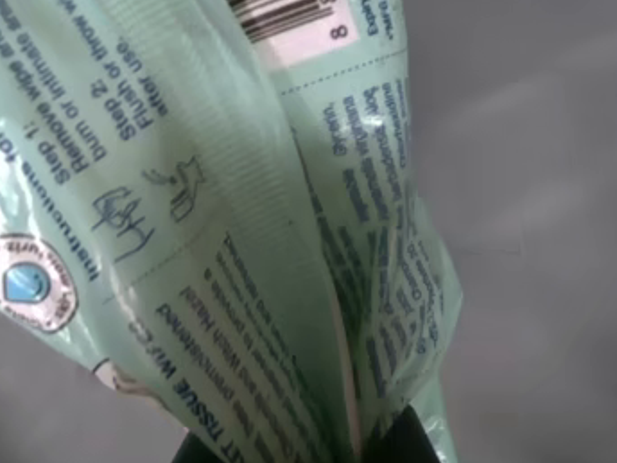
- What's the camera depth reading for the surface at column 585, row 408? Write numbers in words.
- seventeen centimetres
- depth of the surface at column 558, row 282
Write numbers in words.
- sixteen centimetres
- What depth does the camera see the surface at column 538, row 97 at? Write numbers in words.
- fourteen centimetres
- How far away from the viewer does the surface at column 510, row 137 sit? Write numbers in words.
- fifteen centimetres
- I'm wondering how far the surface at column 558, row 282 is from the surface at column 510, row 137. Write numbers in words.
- four centimetres
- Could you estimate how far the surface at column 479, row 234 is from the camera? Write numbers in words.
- fifteen centimetres
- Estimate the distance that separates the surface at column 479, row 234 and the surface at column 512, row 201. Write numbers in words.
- one centimetre
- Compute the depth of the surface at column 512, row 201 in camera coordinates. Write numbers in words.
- fifteen centimetres
